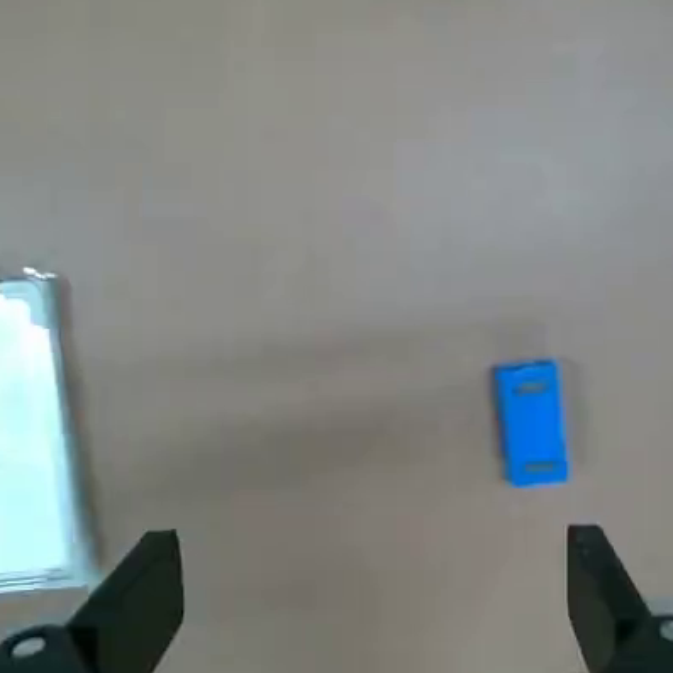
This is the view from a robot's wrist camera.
Guess how far the blue eraser is from the lens.
Answer:
58.1 cm
sideways offset the blue eraser vs gripper
Answer:
Right: 10.6 cm
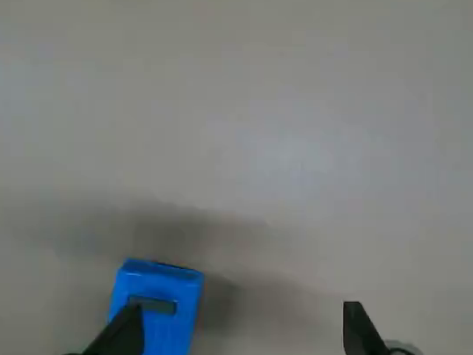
Guess how far the blue eraser is from the lens.
Answer:
21.4 cm
sideways offset the blue eraser vs gripper
Answer:
Left: 5.3 cm
